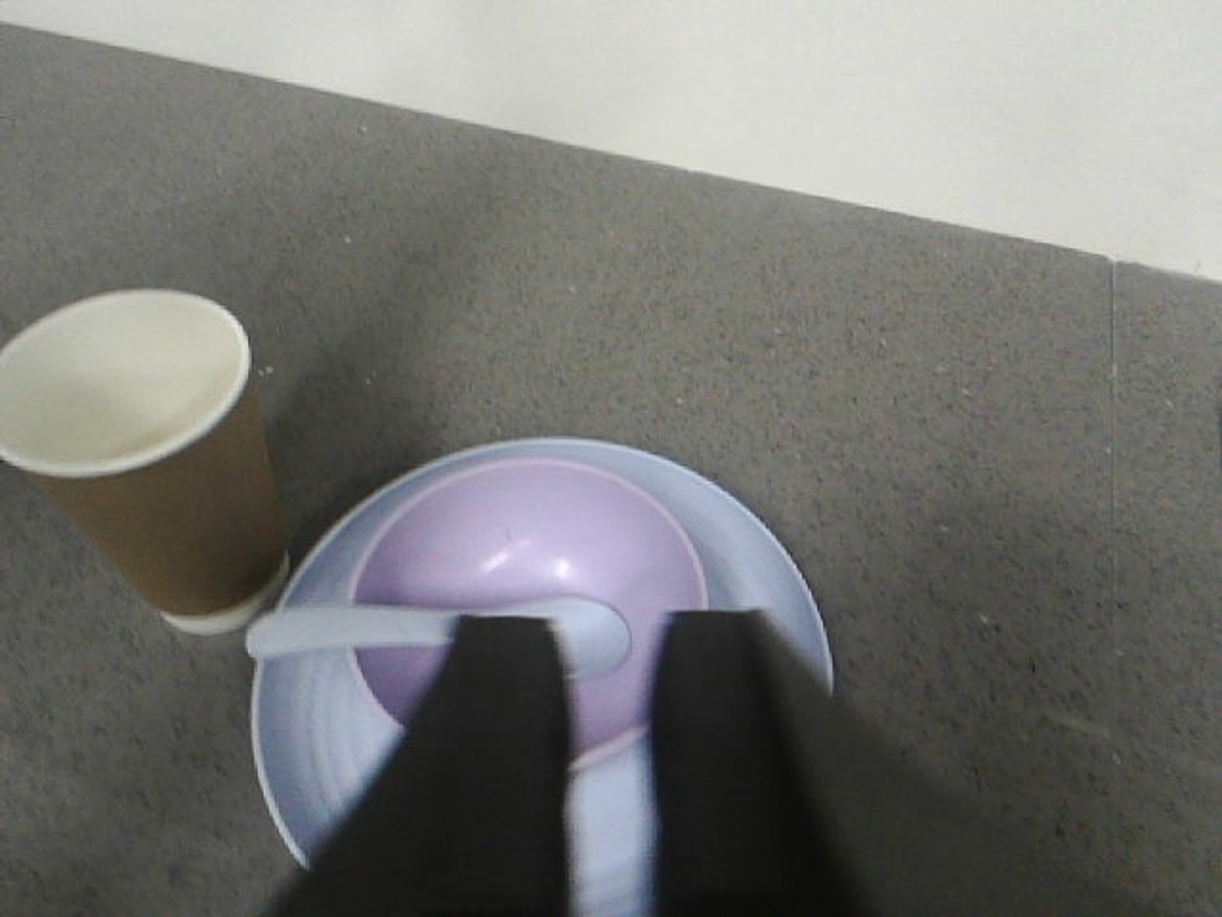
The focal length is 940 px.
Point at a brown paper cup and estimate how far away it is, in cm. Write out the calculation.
Position in the image: (128, 409)
Edges: (104, 294), (167, 620)
Span in pixels = √((167 - 104)² + (620 - 294)²) = 332 px
Physical span ≈ 13.8 cm
Distance from the camera = focal length · physical span / span in pixels = 940 · 13.8 / 332 = 39.1 cm
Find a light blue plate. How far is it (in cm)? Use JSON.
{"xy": [319, 730], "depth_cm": 36.4}
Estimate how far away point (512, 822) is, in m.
0.074
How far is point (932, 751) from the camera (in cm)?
37.7
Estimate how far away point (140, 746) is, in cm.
36.7
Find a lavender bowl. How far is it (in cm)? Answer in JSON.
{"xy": [510, 530], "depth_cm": 40.2}
